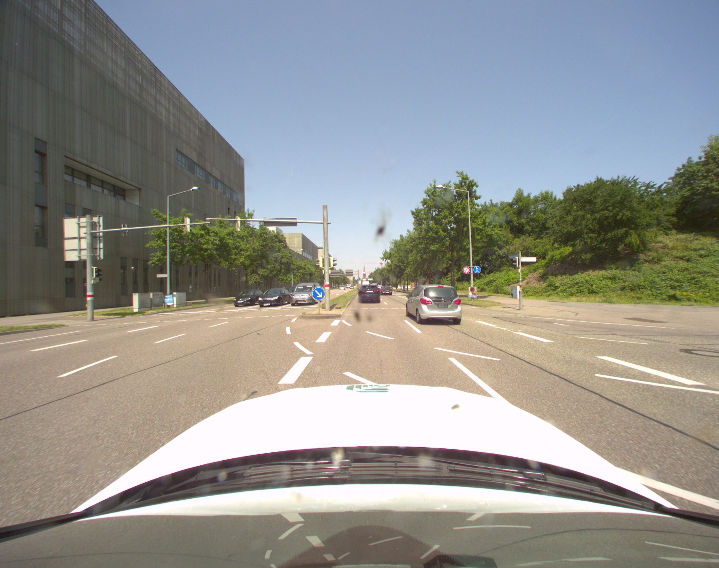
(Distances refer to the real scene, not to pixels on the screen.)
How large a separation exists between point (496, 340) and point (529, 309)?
1067cm

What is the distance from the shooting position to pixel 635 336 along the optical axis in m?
7.94

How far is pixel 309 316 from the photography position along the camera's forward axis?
12215 mm

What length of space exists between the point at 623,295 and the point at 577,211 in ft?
29.0

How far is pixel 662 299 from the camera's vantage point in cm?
1764

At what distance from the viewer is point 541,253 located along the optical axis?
32164mm

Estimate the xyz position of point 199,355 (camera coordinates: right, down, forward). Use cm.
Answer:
(-376, 163, 612)

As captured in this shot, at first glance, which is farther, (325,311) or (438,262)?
(438,262)

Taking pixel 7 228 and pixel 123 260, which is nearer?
pixel 7 228

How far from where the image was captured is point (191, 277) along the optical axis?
120 ft

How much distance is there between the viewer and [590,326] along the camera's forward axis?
32.8 ft

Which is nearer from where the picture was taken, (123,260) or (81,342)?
(81,342)

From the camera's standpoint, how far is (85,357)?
21.1ft

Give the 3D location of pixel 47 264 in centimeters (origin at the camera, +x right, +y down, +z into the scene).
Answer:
(-2359, -129, 2003)

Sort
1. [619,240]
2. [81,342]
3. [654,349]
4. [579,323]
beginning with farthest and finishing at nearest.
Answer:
[619,240], [579,323], [81,342], [654,349]

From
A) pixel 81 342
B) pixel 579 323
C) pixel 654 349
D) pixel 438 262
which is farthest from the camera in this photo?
pixel 438 262

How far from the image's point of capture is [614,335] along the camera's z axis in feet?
26.0

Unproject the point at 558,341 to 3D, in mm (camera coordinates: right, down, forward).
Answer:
(5100, 1541, 7060)

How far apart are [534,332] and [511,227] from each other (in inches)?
1435

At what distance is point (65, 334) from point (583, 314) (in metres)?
23.2

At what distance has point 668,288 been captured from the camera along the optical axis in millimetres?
18364

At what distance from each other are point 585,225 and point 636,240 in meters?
3.58

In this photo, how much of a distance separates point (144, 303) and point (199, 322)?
1173 cm
